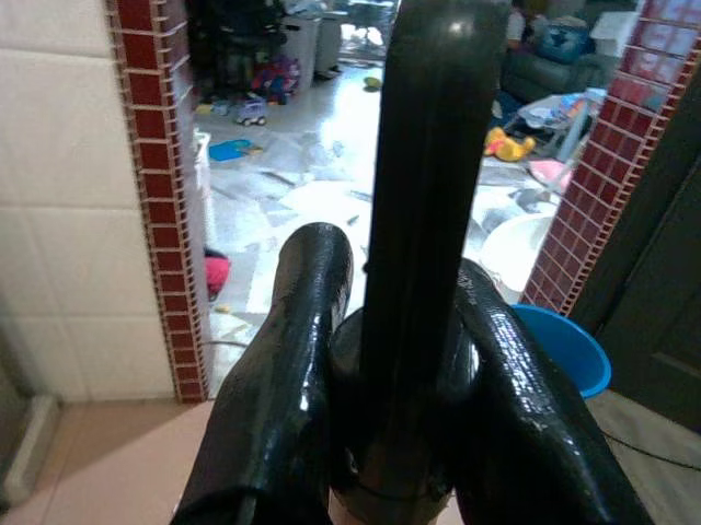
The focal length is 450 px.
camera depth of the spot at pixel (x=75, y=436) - 86.1 centimeters.
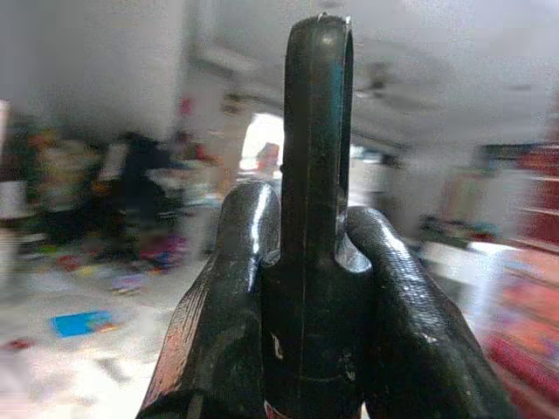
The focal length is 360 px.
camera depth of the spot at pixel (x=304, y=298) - 6.4 centimeters.
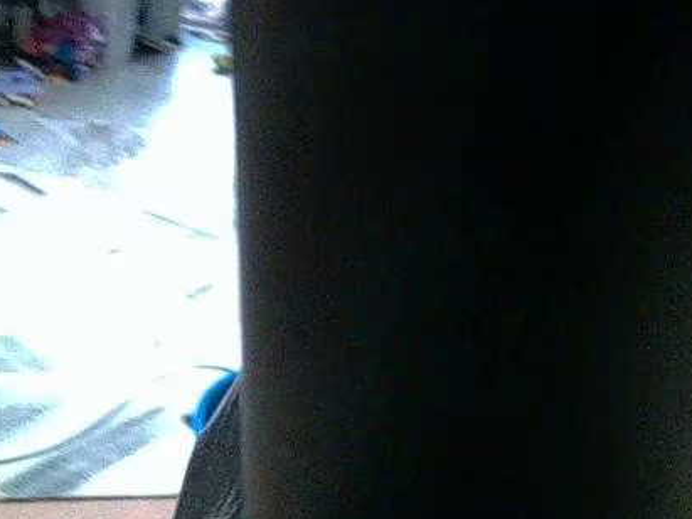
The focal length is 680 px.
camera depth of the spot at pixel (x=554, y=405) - 5.9 centimeters.
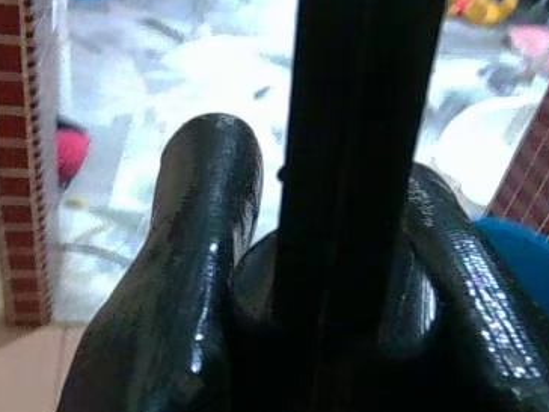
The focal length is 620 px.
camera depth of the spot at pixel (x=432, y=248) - 7.1 centimeters.
